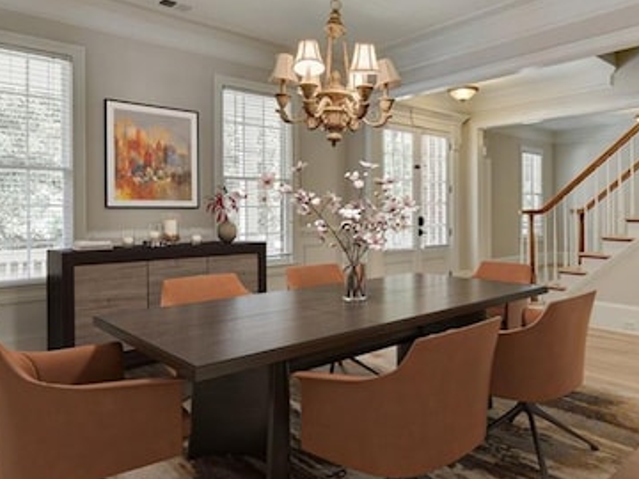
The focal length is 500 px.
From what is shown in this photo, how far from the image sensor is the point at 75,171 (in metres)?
4.11

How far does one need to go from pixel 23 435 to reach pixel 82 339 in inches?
89.4

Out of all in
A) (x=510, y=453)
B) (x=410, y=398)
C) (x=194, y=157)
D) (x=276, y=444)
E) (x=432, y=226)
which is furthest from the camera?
(x=432, y=226)

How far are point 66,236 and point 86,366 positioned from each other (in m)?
2.32

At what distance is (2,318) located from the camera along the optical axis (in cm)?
388

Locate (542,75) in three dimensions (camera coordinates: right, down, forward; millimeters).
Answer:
(2919, -2150, 6209)

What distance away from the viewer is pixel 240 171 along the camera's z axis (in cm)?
499

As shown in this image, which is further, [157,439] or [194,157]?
[194,157]

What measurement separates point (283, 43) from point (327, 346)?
12.9 feet

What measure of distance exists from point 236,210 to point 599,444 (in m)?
3.52

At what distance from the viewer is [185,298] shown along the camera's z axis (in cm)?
303

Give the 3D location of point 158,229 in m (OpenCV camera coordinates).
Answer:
(-1.40, -0.10, 4.52)

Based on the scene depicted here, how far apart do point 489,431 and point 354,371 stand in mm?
1268

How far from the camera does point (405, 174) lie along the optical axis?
6501 millimetres

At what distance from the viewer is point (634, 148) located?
5250 mm

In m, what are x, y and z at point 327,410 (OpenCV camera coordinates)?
(0.03, 0.58, 1.74)

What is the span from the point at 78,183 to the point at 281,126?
2.03 m

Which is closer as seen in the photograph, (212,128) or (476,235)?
(212,128)

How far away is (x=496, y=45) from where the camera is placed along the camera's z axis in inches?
161

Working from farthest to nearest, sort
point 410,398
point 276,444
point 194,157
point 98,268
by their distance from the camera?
point 194,157 → point 98,268 → point 276,444 → point 410,398

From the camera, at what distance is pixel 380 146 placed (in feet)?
19.8

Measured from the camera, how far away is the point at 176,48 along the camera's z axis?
4570mm

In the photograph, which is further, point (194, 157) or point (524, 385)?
point (194, 157)
